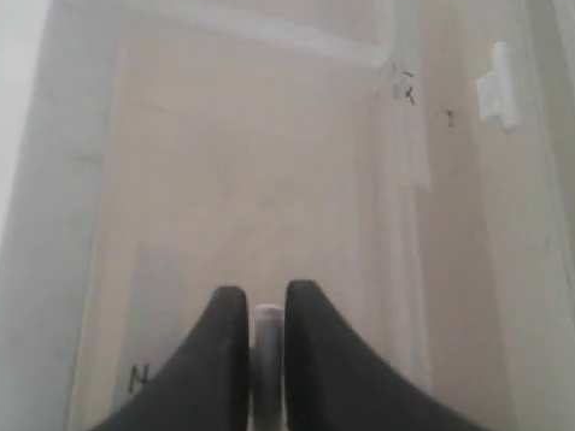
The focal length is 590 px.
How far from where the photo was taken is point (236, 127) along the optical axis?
0.164 m

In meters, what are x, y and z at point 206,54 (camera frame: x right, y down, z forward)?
(-0.023, -0.045, 0.166)

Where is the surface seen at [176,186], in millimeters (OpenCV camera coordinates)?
(-29, -8, 151)

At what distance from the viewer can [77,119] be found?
5.68 inches

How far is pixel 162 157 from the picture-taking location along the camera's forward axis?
0.152 metres

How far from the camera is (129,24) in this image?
15.7 cm

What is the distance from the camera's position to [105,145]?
0.479ft

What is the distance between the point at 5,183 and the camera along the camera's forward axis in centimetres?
13.3

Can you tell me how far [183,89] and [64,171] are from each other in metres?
0.040

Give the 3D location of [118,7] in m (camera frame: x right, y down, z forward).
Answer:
(-0.045, -0.056, 0.157)

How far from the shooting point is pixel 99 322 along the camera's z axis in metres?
0.134

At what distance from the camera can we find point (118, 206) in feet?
0.470

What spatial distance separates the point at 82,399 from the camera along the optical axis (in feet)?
0.421
